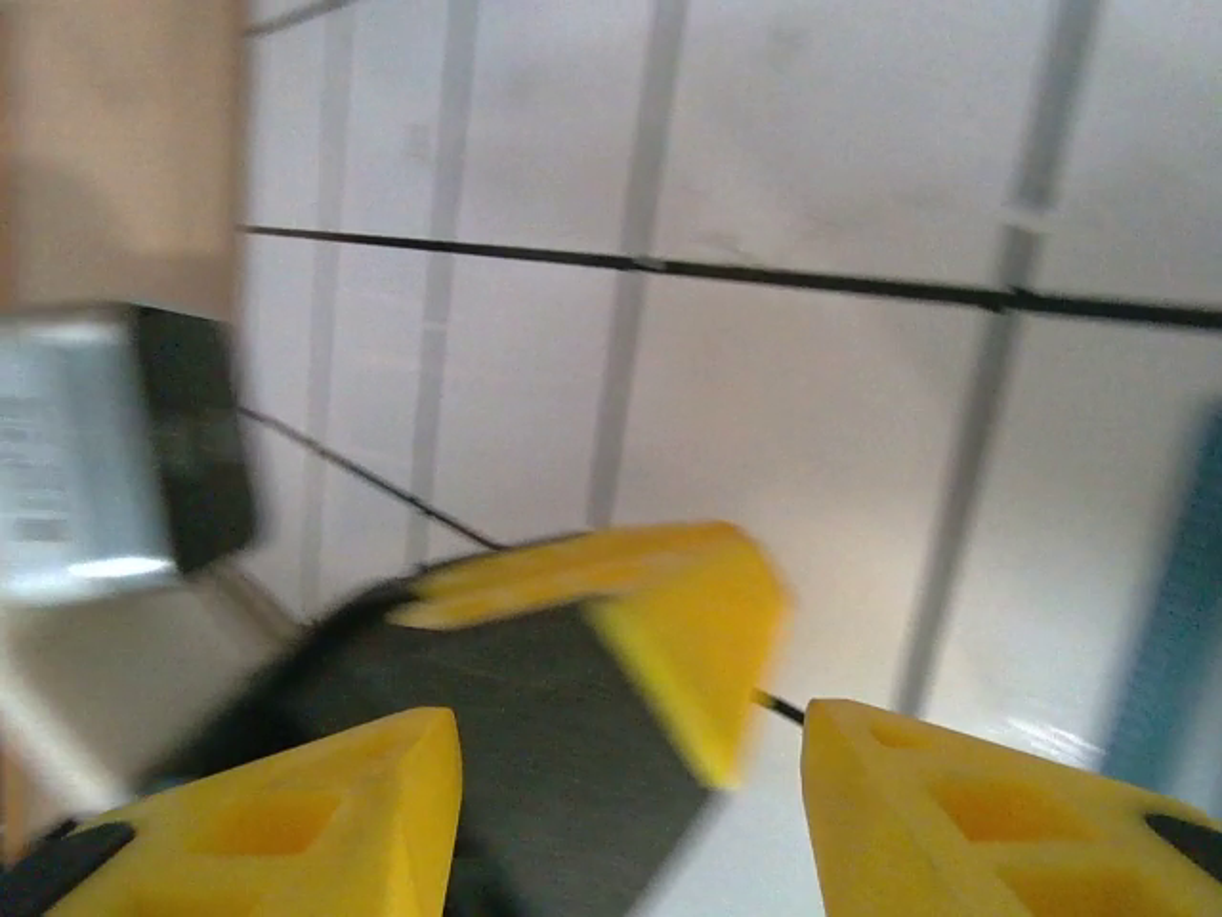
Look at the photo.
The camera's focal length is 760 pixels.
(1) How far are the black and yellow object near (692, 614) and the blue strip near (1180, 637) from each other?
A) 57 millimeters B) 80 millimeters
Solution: B) 80 millimeters
